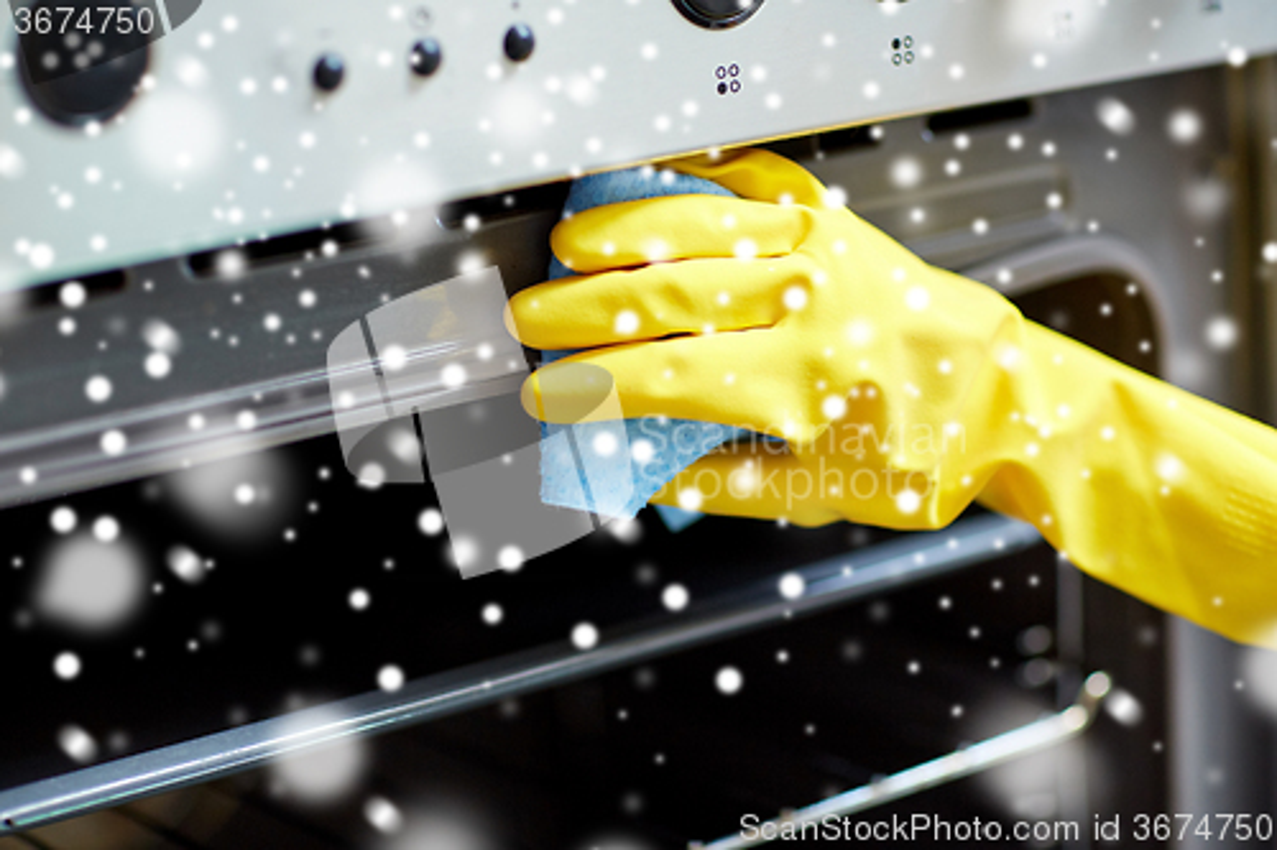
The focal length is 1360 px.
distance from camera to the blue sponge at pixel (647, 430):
0.524 m
